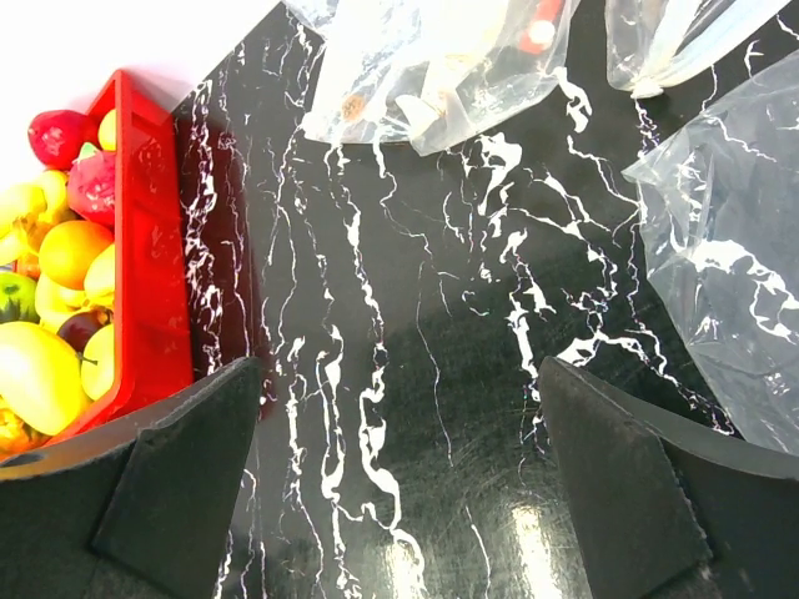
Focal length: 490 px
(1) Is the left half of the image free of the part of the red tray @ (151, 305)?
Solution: no
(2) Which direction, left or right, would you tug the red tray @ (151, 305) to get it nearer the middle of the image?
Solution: right
